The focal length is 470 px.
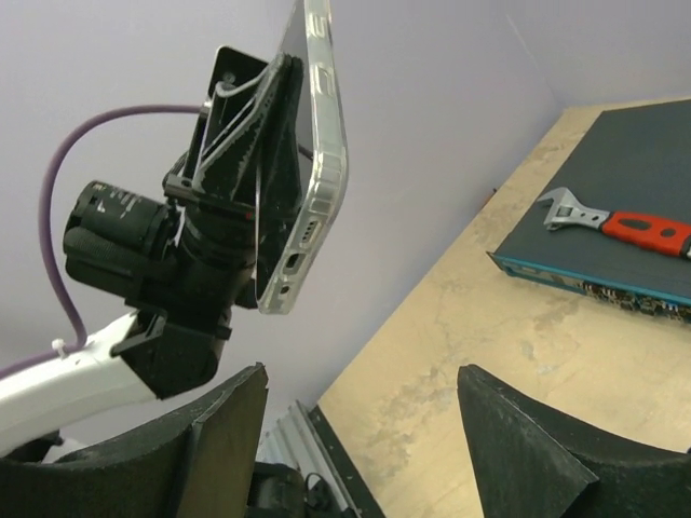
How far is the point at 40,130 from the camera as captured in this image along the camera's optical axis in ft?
2.018

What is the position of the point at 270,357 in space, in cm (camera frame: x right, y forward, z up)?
(-12.4, 79.0, -16.5)

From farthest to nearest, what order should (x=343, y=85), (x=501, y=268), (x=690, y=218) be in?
1. (x=343, y=85)
2. (x=501, y=268)
3. (x=690, y=218)

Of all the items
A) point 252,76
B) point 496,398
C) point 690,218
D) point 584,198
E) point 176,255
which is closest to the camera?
point 496,398

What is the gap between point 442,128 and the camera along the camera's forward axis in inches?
31.54

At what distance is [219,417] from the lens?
0.098m

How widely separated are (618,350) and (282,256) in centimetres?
44.9

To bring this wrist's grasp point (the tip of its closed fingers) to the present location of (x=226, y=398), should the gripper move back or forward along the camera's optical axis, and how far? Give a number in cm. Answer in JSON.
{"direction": "back", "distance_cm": 4.2}

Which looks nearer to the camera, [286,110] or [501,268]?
[286,110]

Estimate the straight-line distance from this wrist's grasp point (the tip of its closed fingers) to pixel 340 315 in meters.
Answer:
0.667

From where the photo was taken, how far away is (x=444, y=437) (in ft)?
1.827

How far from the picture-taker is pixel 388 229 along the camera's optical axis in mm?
806

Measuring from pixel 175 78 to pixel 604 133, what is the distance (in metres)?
0.604

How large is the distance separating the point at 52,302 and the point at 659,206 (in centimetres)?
77.7

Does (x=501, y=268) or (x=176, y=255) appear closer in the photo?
(x=176, y=255)

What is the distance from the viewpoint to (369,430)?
66.0 cm

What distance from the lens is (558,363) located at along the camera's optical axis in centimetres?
51.1

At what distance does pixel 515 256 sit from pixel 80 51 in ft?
2.034

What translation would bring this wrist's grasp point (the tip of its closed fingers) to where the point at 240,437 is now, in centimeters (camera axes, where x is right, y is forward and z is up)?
(-3.1, -3.5, -1.4)

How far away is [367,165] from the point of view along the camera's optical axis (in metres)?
0.770

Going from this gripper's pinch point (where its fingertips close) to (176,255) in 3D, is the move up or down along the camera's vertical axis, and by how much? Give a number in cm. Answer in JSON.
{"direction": "up", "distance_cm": 3.1}

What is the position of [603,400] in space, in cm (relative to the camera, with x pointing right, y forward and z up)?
(25.5, 44.7, -14.1)

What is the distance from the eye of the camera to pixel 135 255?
30.1 centimetres

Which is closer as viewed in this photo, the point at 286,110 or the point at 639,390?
the point at 286,110

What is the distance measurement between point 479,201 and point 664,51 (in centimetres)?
35.2

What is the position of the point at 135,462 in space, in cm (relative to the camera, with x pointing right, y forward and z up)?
(-3.0, 6.7, -2.9)

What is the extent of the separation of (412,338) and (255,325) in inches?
10.02
